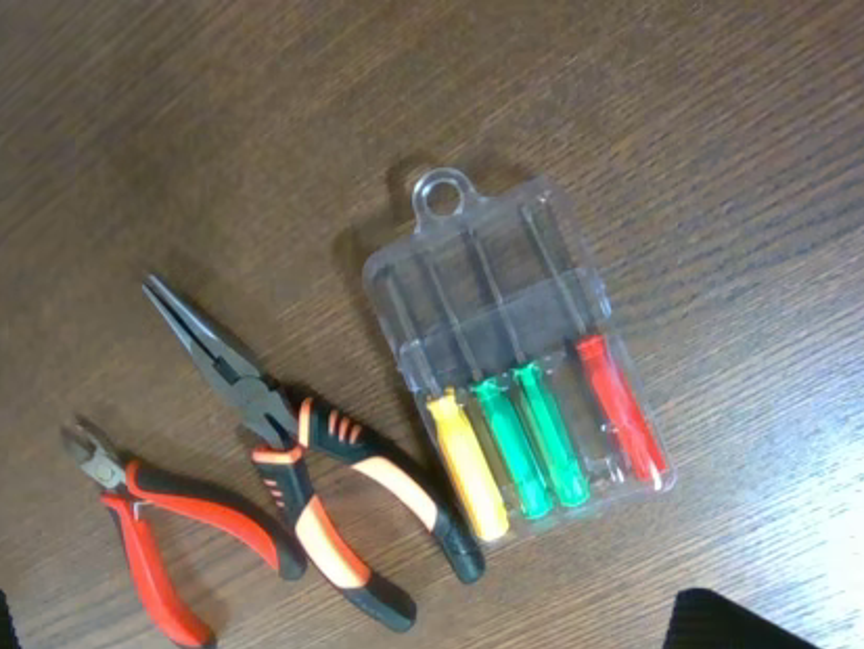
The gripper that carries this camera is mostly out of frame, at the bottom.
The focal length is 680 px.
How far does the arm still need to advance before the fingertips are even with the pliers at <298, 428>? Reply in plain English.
15.0 centimetres along the approach axis.
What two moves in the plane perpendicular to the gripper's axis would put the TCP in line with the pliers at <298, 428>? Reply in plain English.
In the gripper's own frame, pointing the fingers straight at the pliers at <298, 428> calls for a shift of 1.5 centimetres to the left and 5.2 centimetres down.
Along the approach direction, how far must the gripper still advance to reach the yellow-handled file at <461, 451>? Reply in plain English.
Roughly 13.5 centimetres.
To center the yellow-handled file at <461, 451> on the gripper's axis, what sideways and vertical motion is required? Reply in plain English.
The gripper should go 4.3 centimetres to the right and 5.3 centimetres down.
